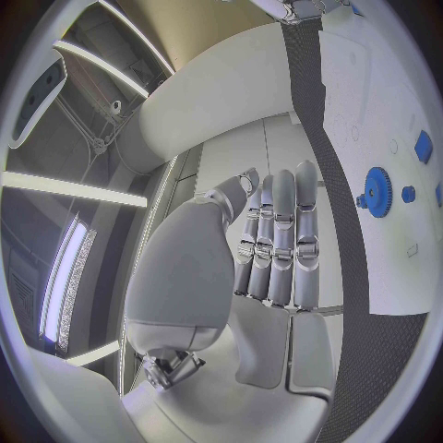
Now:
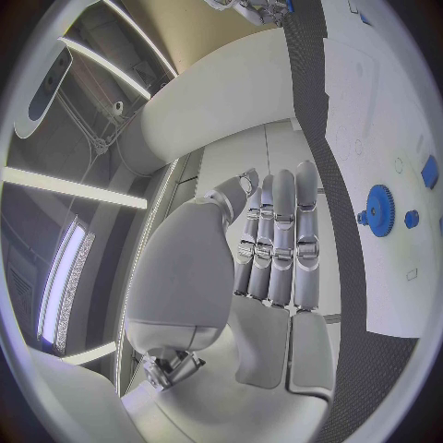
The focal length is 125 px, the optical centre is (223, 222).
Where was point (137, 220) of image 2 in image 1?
[137, 218]
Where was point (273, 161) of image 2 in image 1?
[272, 156]
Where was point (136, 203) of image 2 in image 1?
[136, 201]
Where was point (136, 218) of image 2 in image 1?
[136, 216]
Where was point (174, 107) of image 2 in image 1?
[173, 104]
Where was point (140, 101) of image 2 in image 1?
[138, 99]
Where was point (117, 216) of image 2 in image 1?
[118, 215]
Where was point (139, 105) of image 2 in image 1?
[137, 104]
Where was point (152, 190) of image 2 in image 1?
[152, 188]
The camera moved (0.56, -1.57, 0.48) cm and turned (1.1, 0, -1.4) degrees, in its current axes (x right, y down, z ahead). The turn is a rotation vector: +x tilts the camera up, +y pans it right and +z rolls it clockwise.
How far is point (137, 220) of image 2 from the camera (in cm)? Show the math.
Same point in image 1: (137, 218)
Lens distortion: too large to triangulate
Depth by eye ≈ 154.8 cm
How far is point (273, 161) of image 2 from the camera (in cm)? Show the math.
Same point in image 1: (272, 156)
Lens distortion: too large to triangulate
Depth by eye ≈ 119.2 cm
